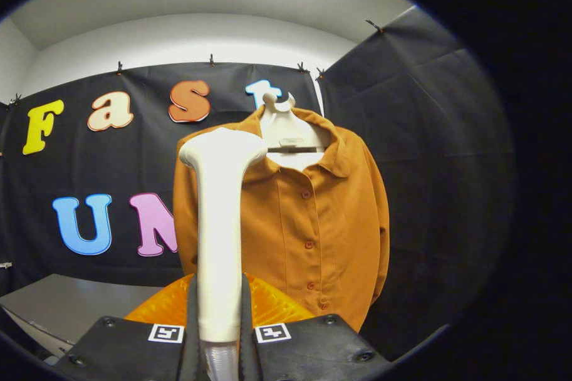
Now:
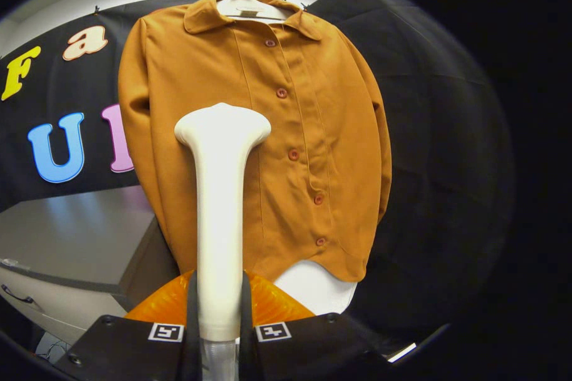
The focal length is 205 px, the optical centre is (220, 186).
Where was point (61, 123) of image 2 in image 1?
[88, 200]
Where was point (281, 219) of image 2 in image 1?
hidden
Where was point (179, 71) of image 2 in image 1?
hidden
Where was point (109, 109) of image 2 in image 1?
[136, 197]
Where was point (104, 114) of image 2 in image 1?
[132, 201]
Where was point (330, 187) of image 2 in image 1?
[337, 303]
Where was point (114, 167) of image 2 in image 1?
[141, 251]
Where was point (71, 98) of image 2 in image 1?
[98, 175]
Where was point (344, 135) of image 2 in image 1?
[354, 264]
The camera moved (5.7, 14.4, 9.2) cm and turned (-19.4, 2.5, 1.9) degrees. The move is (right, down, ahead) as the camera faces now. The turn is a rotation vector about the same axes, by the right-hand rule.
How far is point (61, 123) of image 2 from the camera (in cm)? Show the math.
Match in image 1: (88, 200)
Lens distortion: too large to triangulate
Depth by eye ≈ 62.8 cm
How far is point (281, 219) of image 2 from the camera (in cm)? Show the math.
Match in image 1: hidden, so can't triangulate
Depth by eye ≈ 28.3 cm
